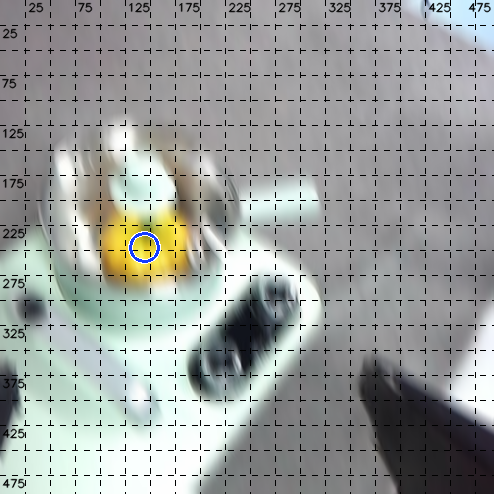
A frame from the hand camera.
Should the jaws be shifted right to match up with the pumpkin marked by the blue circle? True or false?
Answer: false
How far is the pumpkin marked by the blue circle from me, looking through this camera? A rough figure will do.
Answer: 16 inches
